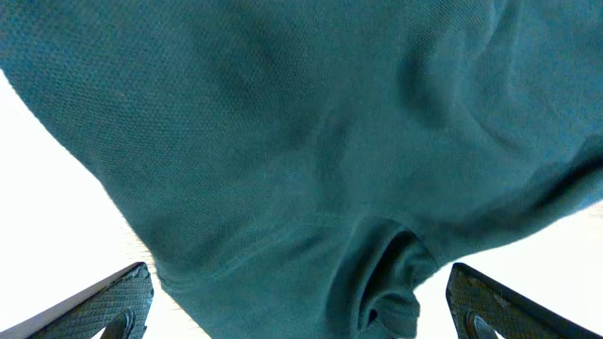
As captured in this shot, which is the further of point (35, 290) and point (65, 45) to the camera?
point (35, 290)

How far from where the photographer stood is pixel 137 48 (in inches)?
2.76

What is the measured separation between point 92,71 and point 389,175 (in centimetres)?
15.3

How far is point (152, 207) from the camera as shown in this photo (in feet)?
0.334

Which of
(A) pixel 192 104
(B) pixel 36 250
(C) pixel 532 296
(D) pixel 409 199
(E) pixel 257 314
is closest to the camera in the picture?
(A) pixel 192 104

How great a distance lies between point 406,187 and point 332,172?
63 mm

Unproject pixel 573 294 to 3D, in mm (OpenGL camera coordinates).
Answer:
(324, -148, -362)

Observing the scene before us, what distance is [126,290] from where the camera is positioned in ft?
0.269

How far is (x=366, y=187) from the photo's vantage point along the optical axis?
17.6 cm

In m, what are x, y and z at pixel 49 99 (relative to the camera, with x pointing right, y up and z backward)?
(-0.055, 0.016, -0.066)

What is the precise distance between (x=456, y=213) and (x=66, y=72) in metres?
0.232

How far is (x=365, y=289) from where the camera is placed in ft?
0.676

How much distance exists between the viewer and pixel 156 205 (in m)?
0.102

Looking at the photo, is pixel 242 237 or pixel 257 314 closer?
pixel 242 237

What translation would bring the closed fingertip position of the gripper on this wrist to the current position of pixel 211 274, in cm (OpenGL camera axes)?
(-4.1, -1.4, -4.5)

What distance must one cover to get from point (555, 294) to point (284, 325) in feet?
1.113

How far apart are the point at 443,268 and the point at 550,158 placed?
12.4 centimetres

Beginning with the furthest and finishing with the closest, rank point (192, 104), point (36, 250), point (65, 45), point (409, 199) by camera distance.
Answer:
point (409, 199), point (36, 250), point (192, 104), point (65, 45)

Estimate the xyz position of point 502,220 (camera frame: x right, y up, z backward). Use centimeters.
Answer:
(16.1, -4.0, -24.3)

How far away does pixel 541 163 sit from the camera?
24.1 centimetres

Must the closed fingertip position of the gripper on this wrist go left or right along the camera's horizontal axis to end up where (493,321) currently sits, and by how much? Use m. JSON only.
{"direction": "right", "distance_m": 0.047}

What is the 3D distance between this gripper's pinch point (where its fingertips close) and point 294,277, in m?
0.085

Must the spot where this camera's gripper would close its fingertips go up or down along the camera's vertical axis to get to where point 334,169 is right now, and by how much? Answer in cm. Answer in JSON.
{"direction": "up", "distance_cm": 3.4}

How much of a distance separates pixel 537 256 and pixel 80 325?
36.6 cm

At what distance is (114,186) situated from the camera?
0.088 metres

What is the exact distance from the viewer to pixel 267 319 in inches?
7.06

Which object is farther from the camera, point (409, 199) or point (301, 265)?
point (409, 199)
